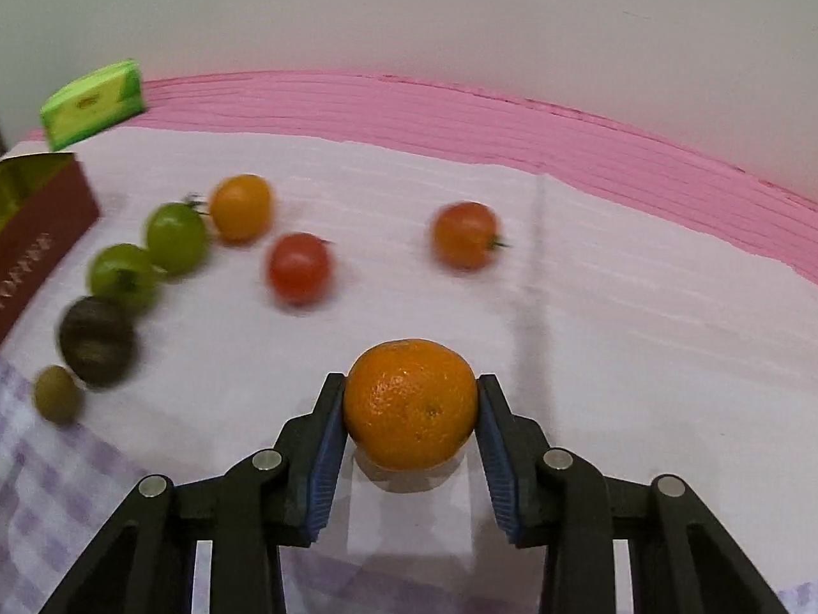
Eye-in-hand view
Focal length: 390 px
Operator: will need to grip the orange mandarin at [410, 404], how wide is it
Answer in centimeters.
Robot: 3.7
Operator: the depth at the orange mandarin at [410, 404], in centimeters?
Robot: 9.7
